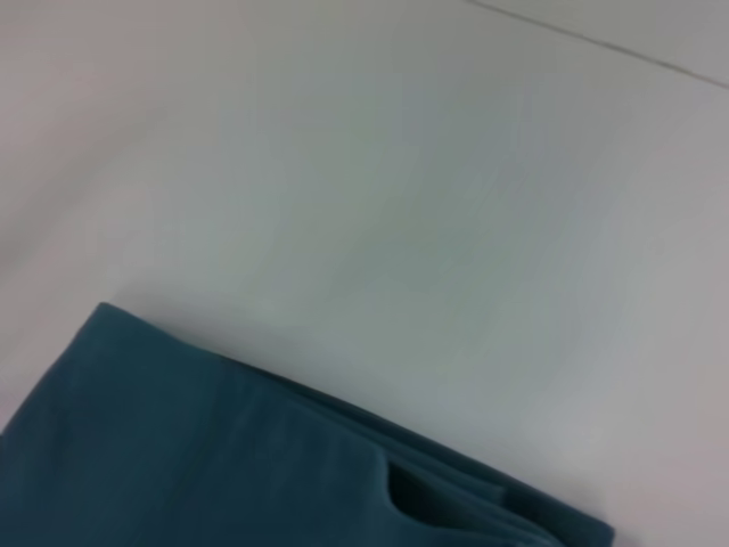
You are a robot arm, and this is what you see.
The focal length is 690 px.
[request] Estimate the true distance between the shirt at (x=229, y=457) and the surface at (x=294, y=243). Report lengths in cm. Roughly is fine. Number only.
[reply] 11
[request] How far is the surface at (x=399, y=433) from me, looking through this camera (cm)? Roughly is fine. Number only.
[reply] 29
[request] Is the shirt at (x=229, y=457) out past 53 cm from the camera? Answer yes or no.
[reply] no
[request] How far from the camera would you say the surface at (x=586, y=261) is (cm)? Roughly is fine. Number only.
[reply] 32
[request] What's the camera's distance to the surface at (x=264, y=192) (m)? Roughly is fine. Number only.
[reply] 0.38
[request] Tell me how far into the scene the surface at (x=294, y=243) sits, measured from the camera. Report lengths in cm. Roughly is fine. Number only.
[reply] 36
